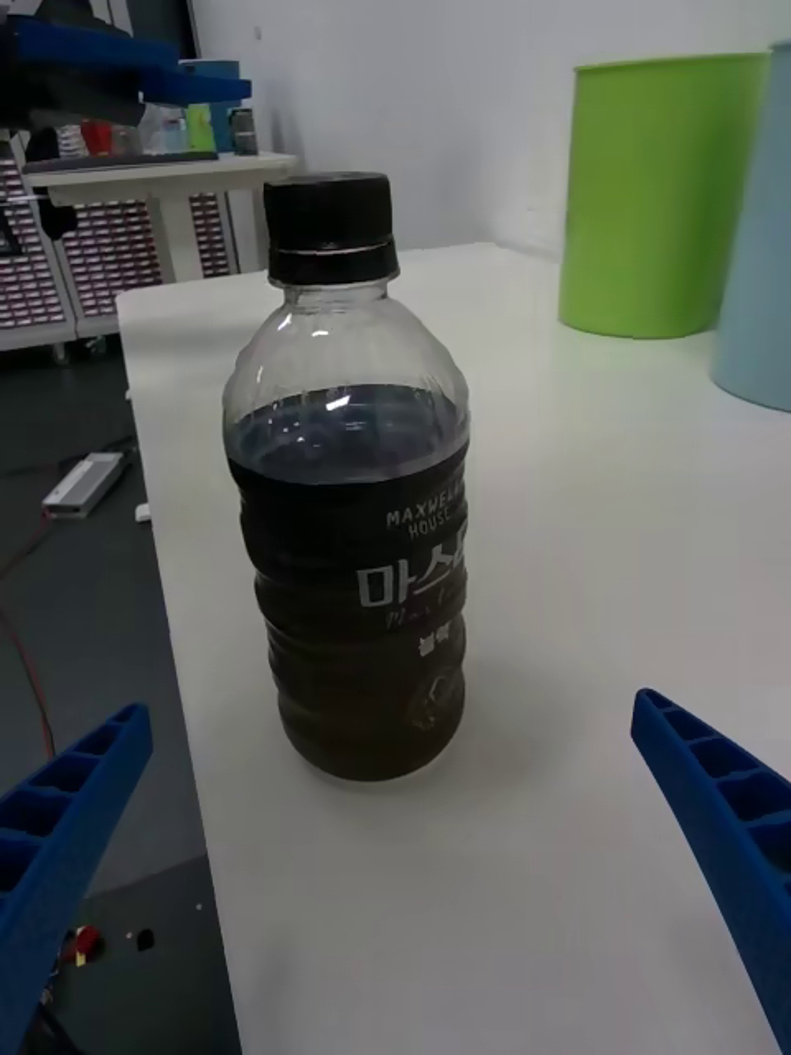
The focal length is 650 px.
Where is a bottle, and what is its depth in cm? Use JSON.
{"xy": [350, 497], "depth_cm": 15.7}
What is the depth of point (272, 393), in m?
0.157
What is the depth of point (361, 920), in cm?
18.4
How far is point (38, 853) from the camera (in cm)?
9.4
